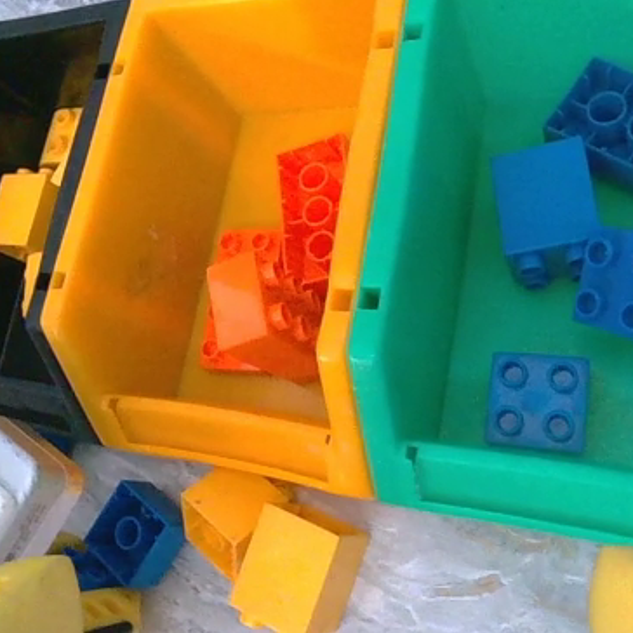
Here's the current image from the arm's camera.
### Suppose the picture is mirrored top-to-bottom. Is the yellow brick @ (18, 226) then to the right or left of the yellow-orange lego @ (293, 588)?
Left.

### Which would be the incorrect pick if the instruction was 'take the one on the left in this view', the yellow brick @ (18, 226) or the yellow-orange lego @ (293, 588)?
The yellow-orange lego.

